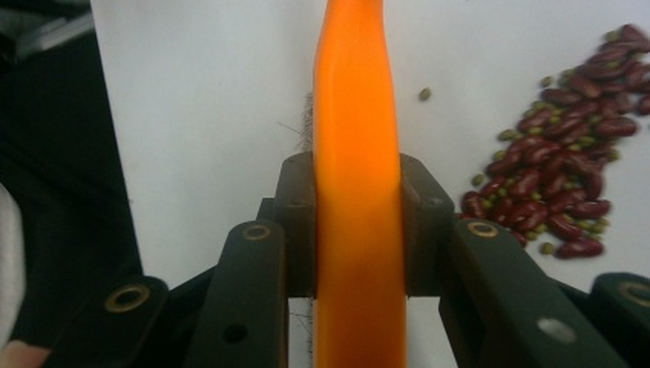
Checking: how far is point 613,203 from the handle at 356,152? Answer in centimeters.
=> 13.6 cm
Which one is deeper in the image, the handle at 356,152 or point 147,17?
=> Point 147,17
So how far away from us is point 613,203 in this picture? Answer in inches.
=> 5.5 in
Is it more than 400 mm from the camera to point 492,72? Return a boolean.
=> False
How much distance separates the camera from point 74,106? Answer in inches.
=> 11.1 in
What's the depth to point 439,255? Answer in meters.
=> 0.073 m
